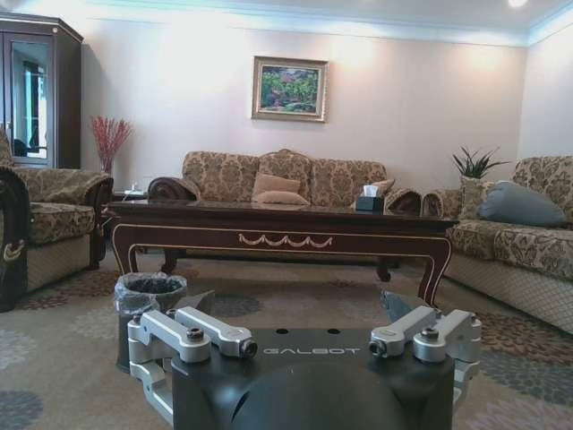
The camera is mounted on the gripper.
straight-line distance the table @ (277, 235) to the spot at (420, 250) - 0.7 m
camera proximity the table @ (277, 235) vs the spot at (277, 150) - The table @ (277, 235)
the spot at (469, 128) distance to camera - 3.8 m
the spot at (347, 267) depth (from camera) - 2.9 m
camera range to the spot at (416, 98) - 3.8 m
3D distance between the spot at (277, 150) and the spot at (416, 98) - 1.6 m
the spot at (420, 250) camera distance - 1.7 m
